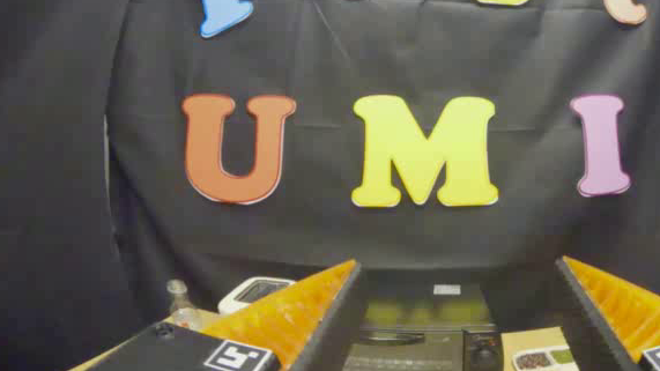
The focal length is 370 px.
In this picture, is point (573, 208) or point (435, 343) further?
point (573, 208)

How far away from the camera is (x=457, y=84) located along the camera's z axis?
84.7 cm

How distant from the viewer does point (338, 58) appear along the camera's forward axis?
902 mm

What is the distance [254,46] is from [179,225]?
1.921 feet

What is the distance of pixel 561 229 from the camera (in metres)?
0.780

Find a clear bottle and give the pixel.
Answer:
(179, 299)

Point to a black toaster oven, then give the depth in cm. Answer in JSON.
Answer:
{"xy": [420, 354], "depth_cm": 51.0}

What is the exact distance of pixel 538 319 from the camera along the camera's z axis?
804 mm

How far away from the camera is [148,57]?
3.243ft

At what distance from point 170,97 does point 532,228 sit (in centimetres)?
104.1

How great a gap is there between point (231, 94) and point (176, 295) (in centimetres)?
59.0

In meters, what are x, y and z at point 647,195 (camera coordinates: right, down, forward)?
(0.804, 0.073, 0.711)

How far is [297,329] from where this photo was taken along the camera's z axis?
11.0 cm

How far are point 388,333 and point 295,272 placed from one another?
0.441 metres

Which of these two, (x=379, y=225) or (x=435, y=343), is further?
(x=379, y=225)

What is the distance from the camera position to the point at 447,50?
2.772 ft

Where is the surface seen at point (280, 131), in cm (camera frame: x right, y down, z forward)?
(-12.8, -14.8, 92.4)

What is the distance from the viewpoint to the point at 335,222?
2.960 feet
